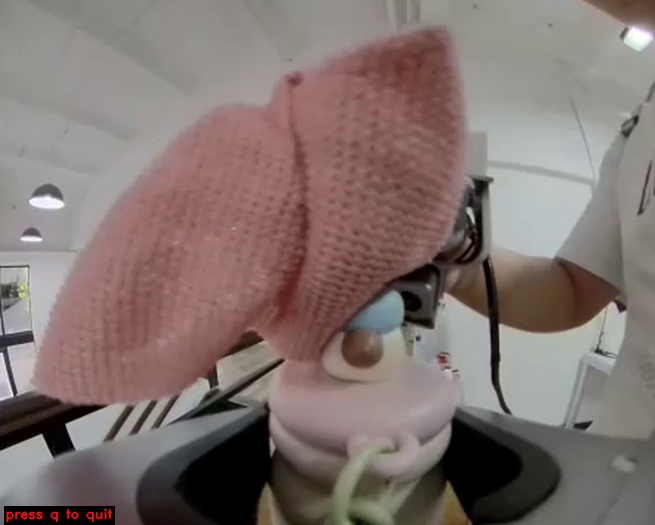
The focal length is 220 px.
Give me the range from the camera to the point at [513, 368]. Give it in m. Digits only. 1.34
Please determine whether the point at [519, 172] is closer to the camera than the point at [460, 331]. Yes.
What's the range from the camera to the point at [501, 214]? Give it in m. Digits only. 1.33
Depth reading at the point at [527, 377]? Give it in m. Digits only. 1.27
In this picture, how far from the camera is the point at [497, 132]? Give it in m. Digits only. 1.35
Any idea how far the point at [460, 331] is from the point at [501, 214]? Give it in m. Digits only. 1.17
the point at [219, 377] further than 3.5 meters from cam No.
